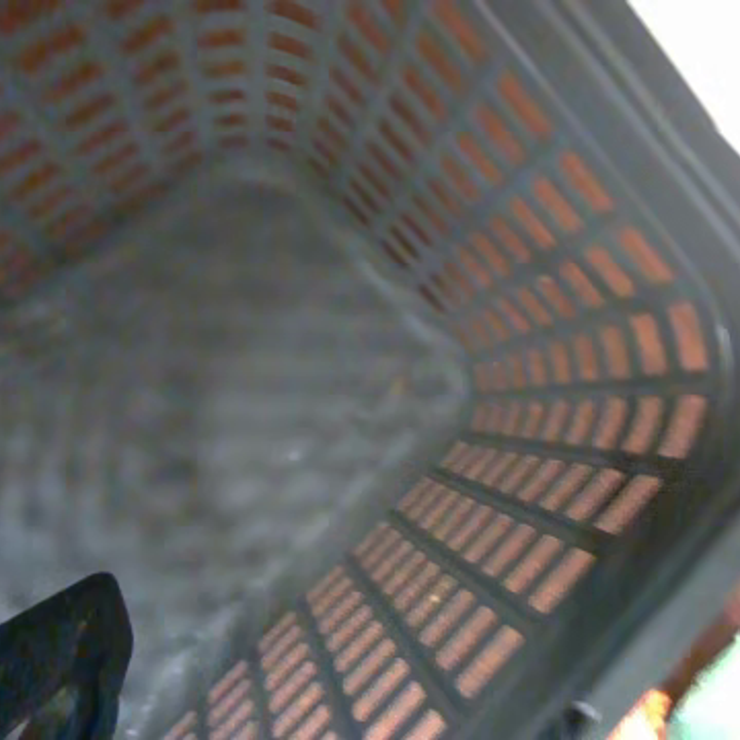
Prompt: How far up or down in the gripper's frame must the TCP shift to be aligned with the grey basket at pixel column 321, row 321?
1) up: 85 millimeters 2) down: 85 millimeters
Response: 2) down: 85 millimeters

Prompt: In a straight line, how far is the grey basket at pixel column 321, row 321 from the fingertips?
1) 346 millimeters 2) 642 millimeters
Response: 1) 346 millimeters

